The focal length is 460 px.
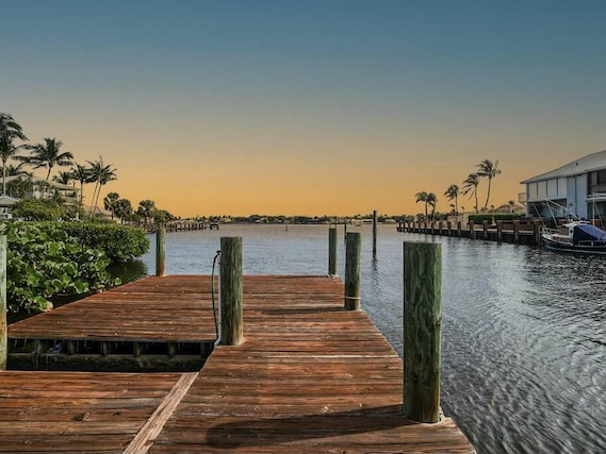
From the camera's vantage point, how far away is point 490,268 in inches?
954

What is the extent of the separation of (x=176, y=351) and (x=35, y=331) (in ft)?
7.05

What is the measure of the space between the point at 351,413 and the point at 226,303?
97.2 inches

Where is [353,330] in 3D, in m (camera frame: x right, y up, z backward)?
(0.73, -1.51, -6.65)

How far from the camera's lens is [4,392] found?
424 cm

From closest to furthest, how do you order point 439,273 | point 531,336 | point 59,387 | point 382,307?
point 439,273 < point 59,387 < point 531,336 < point 382,307

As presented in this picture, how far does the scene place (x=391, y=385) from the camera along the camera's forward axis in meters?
4.38

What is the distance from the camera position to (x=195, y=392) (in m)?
4.16

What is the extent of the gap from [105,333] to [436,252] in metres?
5.27

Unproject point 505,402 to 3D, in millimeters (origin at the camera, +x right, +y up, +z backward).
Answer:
(2952, -2567, -6703)

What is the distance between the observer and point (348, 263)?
8.08 meters

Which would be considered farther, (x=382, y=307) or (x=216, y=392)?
(x=382, y=307)

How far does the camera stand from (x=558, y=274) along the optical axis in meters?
21.0

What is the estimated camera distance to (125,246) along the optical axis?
23.1m

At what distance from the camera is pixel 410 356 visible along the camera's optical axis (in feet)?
12.1

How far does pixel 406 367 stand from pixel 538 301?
512 inches

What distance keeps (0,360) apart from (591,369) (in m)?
9.30

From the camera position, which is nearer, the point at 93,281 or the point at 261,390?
the point at 261,390

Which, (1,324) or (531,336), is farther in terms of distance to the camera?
(531,336)

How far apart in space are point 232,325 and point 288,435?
8.20ft

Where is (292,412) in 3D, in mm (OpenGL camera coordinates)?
(-90, -1546, -3803)

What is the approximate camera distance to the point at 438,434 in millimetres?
3421

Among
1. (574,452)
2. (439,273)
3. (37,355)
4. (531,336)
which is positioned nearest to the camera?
(439,273)
